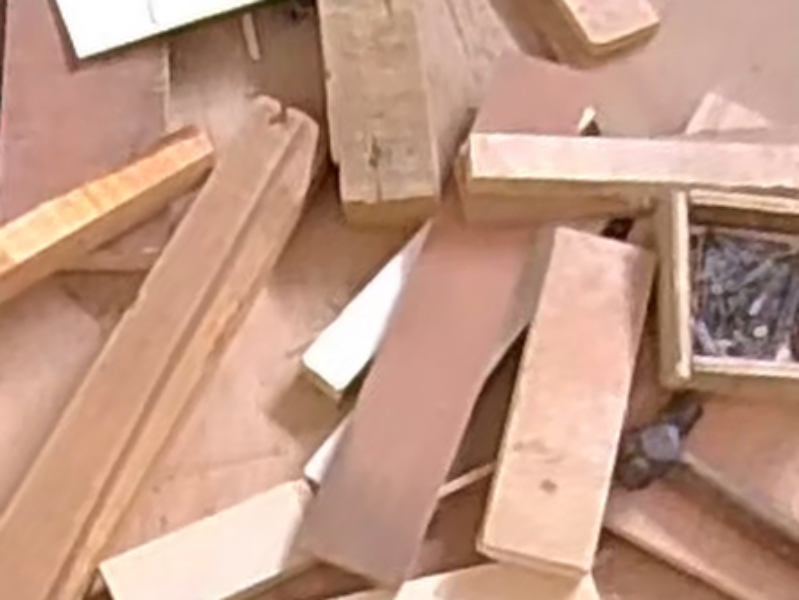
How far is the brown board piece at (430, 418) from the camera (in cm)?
78.5
